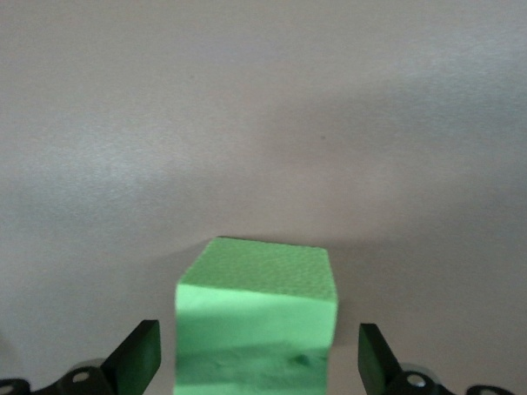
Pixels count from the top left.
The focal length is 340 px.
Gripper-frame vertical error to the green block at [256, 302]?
Up: 3.2 cm.
